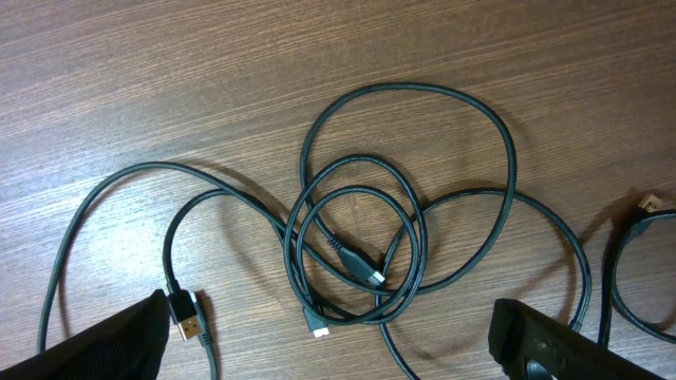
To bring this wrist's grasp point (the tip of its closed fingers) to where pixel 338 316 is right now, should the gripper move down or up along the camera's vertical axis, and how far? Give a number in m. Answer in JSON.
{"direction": "down", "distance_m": 0.068}

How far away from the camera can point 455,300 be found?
0.27m

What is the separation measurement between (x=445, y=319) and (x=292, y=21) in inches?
10.63

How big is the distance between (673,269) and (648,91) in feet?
0.45

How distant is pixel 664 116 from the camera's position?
260mm

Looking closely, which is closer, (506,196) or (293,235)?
(506,196)

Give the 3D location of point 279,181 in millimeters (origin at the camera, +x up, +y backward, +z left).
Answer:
(7, -280, 45)

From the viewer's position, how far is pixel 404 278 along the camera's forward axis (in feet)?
0.89

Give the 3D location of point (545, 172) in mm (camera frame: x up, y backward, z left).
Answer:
(13, -266, -165)

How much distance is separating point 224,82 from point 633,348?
1.268ft

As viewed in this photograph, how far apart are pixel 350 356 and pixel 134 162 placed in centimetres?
24.1

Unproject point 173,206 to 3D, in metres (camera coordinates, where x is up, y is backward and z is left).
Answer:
(-0.014, -0.286, 0.135)

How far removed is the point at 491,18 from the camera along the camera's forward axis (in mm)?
268

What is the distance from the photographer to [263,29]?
0.28 meters

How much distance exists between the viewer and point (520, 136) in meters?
0.27

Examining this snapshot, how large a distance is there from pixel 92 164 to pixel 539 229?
1.220ft

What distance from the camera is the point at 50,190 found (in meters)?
0.29

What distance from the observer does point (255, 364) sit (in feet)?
0.92

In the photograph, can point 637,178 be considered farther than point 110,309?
No

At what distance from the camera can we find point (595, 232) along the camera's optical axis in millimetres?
263

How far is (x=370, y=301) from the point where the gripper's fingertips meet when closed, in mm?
191

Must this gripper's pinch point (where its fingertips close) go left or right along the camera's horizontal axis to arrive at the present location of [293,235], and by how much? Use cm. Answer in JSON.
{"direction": "left", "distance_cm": 3.3}

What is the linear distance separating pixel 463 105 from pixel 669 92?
0.15 m

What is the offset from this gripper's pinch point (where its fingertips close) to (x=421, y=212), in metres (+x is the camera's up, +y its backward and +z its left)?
(0.017, -0.170, -0.068)
